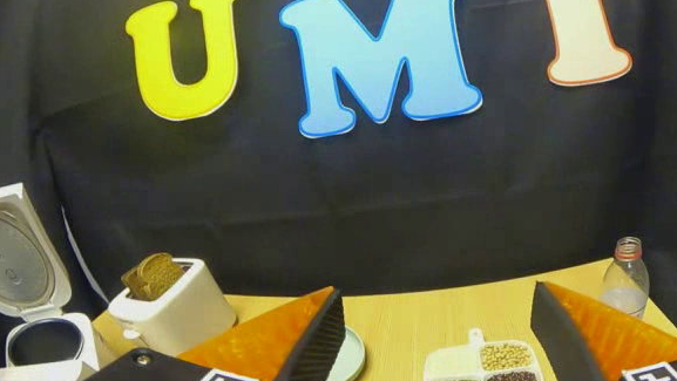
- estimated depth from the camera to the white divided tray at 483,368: 43.2 cm
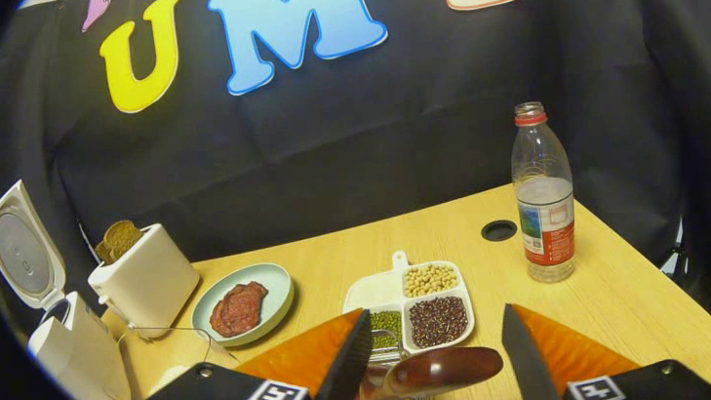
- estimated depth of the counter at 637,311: 18.9 cm
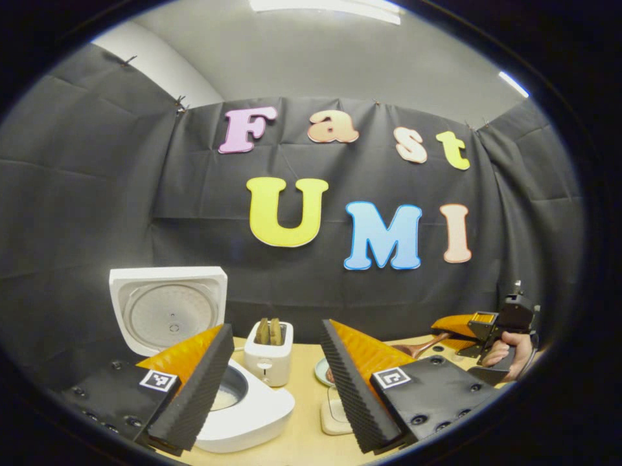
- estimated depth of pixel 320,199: 89.6 cm
